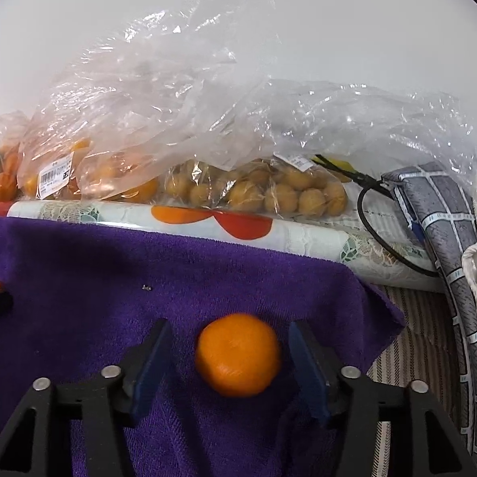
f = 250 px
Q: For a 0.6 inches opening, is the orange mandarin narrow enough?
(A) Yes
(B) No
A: B
